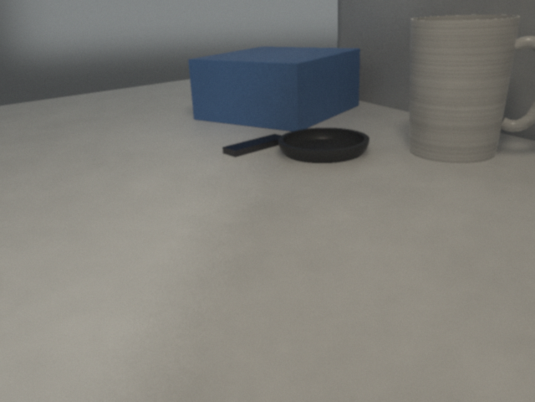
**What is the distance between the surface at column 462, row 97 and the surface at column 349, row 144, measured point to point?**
~0.117 metres

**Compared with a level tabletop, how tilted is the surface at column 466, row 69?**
~87 deg

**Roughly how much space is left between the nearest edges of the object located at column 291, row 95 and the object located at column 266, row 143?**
~0.036 metres

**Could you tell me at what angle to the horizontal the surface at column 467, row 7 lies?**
~90 deg

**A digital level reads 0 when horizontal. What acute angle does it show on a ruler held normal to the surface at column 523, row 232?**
~90 deg

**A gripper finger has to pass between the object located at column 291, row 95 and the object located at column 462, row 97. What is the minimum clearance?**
~0.123 metres

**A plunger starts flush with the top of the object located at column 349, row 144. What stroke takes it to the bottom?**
~0.010 metres

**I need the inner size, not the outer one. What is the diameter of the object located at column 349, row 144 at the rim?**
~0.076 metres

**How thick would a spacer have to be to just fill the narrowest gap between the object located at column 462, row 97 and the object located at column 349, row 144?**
~0.037 metres

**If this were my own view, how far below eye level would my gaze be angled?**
~21 deg

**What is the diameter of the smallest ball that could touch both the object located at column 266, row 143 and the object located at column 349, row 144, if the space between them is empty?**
~0.007 metres

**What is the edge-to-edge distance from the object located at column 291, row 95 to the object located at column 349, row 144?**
~0.037 metres

